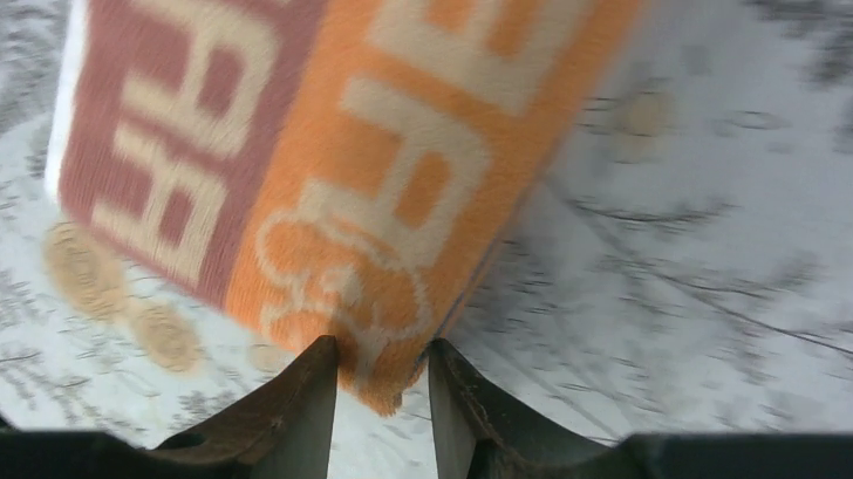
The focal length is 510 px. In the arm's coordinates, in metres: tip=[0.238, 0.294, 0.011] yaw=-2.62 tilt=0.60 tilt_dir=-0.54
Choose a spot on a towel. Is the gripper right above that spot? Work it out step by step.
Towel: at (305, 141)
Going straight down, the gripper lands at: (384, 342)
Error right in the picture ≈ -0.023 m
Error up in the picture ≈ 0.058 m
Picture right, in the arm's axes = (cos(yaw), sin(yaw)) = (cos(-2.62), sin(-2.62)) = (-0.867, -0.498)
Picture up, in the arm's axes = (-sin(yaw), cos(yaw)) = (0.498, -0.867)
Move = error right × picture right + error up × picture up = -0.023 × (-0.867, -0.498) + 0.058 × (0.498, -0.867) = (0.049, -0.039) m
Goal = tip + move = (0.238, 0.294) + (0.049, -0.039) = (0.287, 0.255) m
Distance to move = √(0.049² + (-0.039)²) = 0.063 m
Lined up (within 0.02 m)? 0.063 ≥ 0.02, so no
